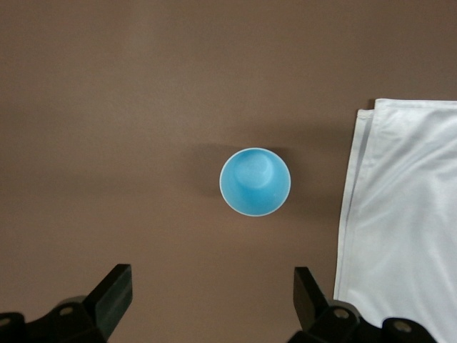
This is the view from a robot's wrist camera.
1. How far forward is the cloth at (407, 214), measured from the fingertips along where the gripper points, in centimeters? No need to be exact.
21 centimeters ahead.
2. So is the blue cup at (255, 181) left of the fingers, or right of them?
The blue cup at (255, 181)? right.
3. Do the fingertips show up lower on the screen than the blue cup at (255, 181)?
Yes.
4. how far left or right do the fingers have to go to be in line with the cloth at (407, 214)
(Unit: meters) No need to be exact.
That's 0.25 meters right.
